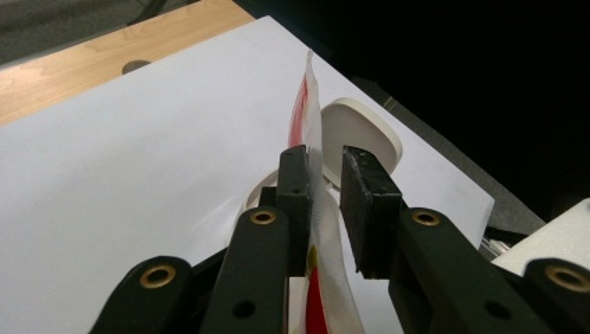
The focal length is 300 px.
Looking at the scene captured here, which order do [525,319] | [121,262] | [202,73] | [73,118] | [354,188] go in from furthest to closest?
[202,73], [73,118], [121,262], [354,188], [525,319]

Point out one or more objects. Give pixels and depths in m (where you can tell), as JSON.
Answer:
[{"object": "lid", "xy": [365, 131], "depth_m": 0.222}, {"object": "bag", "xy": [311, 139]}]

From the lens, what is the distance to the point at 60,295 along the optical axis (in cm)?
25.0

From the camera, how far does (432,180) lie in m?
0.459

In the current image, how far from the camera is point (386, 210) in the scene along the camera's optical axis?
0.259ft

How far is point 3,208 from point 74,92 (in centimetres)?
16.4

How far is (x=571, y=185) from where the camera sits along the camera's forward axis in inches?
40.57

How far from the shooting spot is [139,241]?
291 mm

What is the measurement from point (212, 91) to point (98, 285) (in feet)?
0.865

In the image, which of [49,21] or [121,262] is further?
[49,21]

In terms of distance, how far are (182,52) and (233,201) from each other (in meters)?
0.241

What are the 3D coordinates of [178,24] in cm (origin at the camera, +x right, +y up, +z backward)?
(-18.9, 23.2, -48.7)

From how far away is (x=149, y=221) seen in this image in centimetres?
30.2

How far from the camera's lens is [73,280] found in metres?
0.258

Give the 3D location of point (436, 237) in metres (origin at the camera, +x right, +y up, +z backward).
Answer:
(0.031, -0.016, -0.067)

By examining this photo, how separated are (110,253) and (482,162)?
129.0 centimetres

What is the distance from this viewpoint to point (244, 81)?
0.441 metres

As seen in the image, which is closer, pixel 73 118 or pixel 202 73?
pixel 73 118
